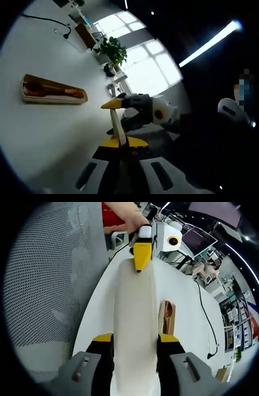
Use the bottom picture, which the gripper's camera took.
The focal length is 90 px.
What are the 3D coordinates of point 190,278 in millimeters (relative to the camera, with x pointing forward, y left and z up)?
(524, -416, 132)

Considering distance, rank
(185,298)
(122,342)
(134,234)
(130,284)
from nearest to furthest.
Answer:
(122,342) < (130,284) < (134,234) < (185,298)

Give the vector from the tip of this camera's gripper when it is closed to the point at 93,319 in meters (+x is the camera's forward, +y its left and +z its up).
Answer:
(0.063, 0.112, -0.003)

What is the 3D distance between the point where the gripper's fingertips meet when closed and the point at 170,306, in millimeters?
189

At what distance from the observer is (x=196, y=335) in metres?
0.283

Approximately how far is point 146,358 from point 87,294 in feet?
0.738

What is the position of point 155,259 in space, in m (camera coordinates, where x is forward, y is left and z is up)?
(0.446, -0.121, 0.213)

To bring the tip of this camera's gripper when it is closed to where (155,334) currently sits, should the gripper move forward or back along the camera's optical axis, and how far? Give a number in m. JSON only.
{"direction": "back", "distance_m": 0.035}

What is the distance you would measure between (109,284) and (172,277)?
0.327 metres

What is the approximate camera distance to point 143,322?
95 millimetres

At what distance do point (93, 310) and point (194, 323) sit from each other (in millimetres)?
412

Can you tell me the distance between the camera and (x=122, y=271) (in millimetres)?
124

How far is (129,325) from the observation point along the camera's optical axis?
9.5 centimetres

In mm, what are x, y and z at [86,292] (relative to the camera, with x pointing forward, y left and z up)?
(220, 136, 13)

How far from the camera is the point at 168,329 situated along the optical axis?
236 mm

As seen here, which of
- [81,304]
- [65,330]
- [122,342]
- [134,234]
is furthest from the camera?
[81,304]

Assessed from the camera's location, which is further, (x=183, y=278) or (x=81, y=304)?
(x=183, y=278)

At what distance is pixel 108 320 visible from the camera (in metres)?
0.204

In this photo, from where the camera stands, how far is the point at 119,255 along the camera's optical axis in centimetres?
35.1

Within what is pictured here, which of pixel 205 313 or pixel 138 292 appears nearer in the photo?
pixel 138 292

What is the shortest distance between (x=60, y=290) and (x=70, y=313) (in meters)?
0.064

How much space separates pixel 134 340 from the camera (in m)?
0.089

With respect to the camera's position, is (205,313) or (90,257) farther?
(205,313)

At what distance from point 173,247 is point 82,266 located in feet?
0.766

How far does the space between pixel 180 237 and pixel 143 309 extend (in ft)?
0.617

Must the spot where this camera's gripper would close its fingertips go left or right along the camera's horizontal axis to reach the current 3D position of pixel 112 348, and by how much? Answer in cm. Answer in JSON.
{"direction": "left", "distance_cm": 3.6}

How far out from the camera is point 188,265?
1.944 metres
